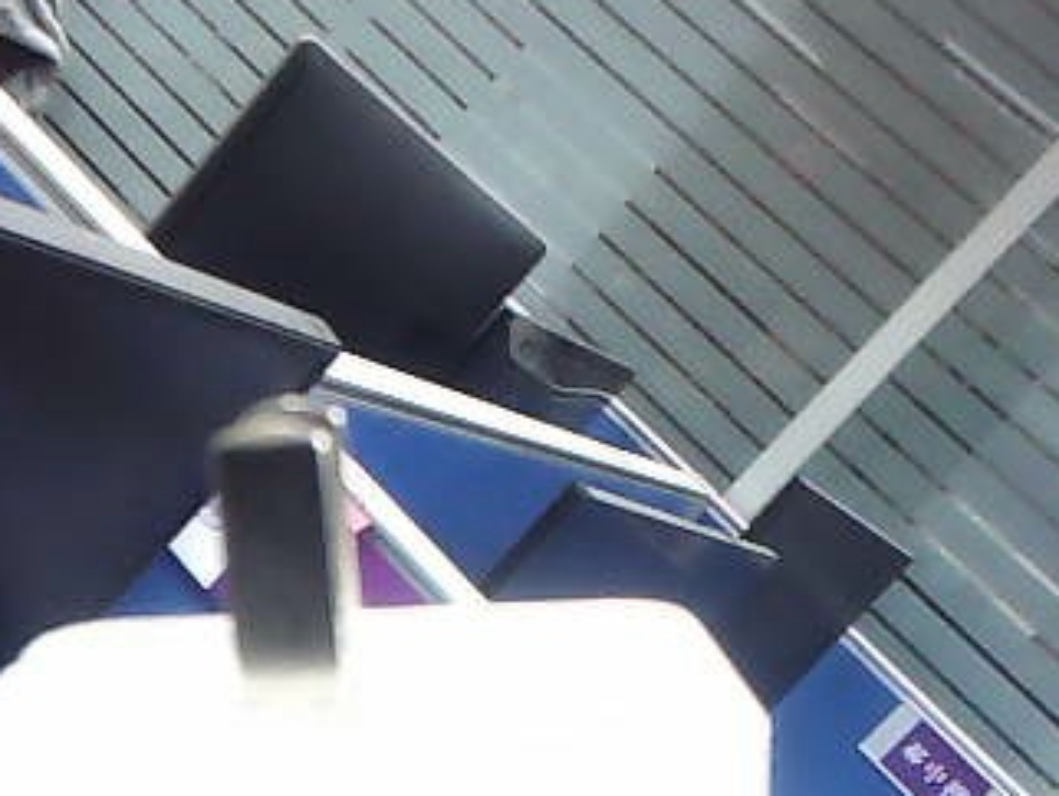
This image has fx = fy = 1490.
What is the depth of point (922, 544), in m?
1.70
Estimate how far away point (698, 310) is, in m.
1.82
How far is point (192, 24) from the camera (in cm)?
207.2
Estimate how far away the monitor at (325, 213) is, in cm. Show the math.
Physical size ≈ 28.0 cm
Edges: (226, 136), (477, 333)
Size in pixels = √((477 − 226)² + (333 − 136)²) = 319 px
Distance = focal length × physical size ÷ size in pixels = 1490 × 28.0 ÷ 319 = 130.8 cm
